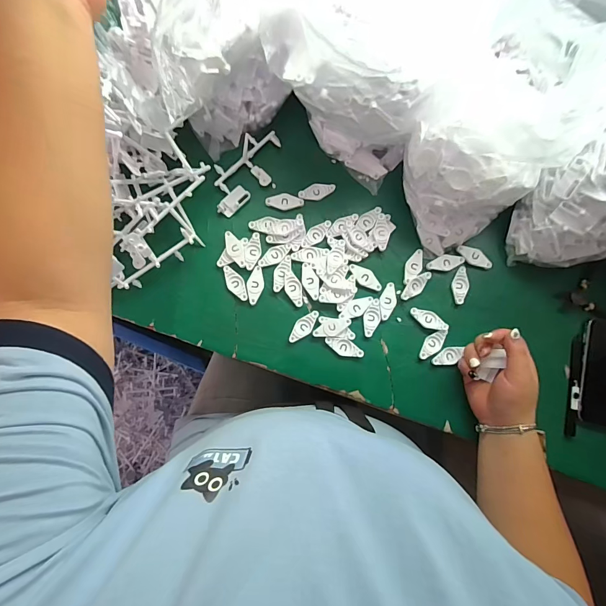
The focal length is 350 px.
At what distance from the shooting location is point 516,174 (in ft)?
1.44

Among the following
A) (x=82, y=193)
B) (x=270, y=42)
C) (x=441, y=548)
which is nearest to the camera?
(x=441, y=548)

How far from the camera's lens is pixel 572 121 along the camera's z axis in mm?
440

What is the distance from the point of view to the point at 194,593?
173mm

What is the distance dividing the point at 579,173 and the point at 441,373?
292mm

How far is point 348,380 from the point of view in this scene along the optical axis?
481 mm

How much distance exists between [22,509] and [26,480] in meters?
0.01

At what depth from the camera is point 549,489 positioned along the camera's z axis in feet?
1.29

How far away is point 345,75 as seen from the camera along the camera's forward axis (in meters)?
0.39

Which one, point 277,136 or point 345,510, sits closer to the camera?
point 345,510

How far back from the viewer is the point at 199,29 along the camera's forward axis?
1.269 feet

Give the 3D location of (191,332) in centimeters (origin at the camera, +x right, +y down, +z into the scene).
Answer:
(-15.5, 4.1, 48.1)

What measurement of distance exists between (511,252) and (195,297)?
1.494 ft

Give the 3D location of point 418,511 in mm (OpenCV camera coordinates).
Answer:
(86, 154, 253)

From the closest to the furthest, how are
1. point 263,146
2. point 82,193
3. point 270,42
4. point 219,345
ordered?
point 82,193, point 270,42, point 219,345, point 263,146

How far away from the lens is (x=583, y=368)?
0.49 metres

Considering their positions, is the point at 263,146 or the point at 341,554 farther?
the point at 263,146

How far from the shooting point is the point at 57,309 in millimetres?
250

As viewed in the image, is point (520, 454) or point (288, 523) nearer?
point (288, 523)

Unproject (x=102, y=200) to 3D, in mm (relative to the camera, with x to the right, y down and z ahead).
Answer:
(-160, -81, 281)

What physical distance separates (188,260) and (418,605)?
1.446ft

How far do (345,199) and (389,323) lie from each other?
0.19m

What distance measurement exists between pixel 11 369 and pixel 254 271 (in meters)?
0.32
